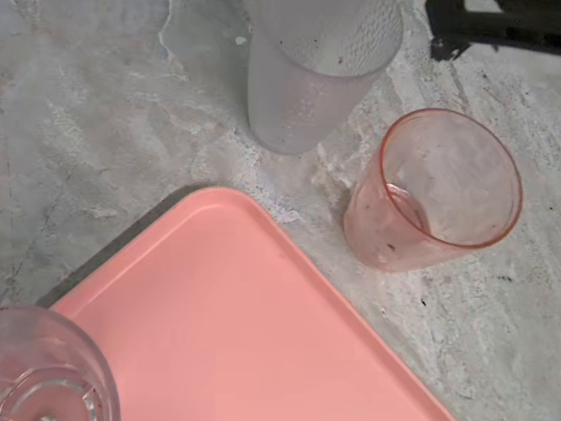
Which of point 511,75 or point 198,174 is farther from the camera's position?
point 511,75

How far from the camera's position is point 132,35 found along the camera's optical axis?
0.33 m

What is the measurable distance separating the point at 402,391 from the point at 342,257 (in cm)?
7.8

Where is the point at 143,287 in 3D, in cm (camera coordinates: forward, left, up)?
(26.9, 8.2, -4.2)

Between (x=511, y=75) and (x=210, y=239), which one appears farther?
(x=511, y=75)

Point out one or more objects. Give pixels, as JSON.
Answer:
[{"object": "goblet", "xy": [10, 405]}, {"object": "clear dotted tumbler", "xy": [320, 52]}]

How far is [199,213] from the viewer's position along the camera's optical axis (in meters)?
0.29

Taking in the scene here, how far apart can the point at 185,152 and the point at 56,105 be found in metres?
0.09

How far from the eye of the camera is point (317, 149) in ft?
1.09

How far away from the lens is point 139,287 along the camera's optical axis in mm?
269

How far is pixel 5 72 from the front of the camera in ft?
0.97

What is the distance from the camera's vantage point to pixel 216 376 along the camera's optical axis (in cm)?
26.3

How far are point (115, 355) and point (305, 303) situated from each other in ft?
0.38

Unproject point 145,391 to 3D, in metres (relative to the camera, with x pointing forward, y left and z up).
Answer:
(0.252, 0.075, -0.092)

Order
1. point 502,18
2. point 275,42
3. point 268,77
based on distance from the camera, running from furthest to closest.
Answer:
point 268,77 > point 275,42 > point 502,18

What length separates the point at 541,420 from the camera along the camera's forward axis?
303 mm

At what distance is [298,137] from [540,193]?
0.18 metres

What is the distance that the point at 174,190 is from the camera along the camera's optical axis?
298 millimetres
